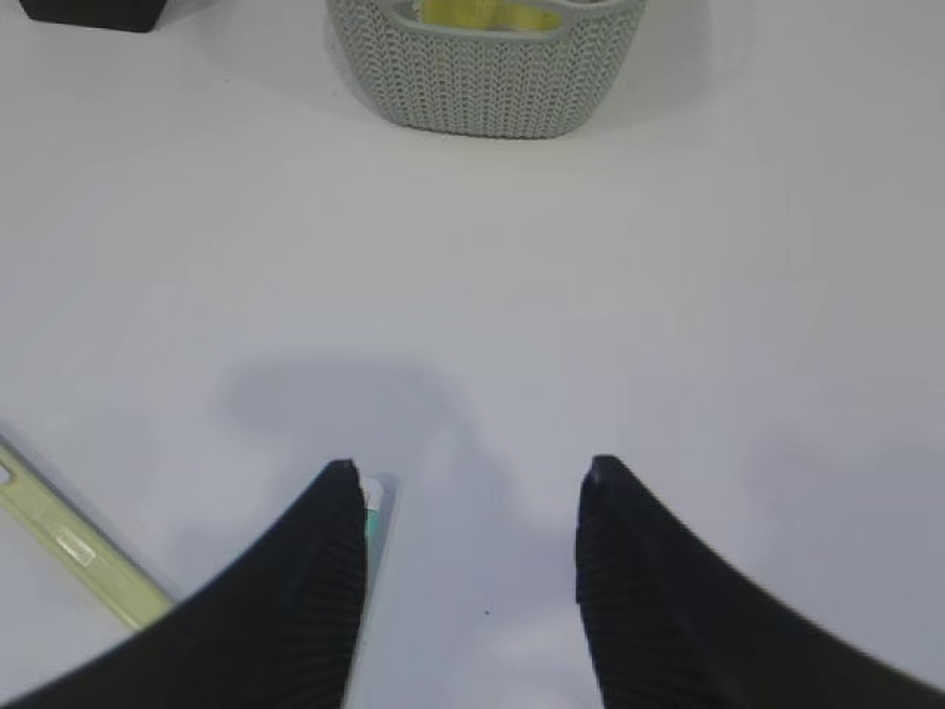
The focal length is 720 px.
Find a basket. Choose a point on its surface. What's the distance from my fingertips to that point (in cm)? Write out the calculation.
Where the fingertips would meet: at (468, 478), depth ≈ 12.1 cm
Basket: at (467, 81), depth ≈ 33.5 cm
Ahead = object depth - fingertip depth = 33.5 - 12.1 = 21.4 cm
Right of the fingertips ≈ -0.3 cm
Down from the fingertips ≈ -13.8 cm
Straight-line distance = √(ahead² + right² + down²) = √(21.4² + (-0.3)² + (-13.8)²) = 25.5 cm
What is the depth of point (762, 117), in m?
0.388
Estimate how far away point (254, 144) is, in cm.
37.6
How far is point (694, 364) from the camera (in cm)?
31.9
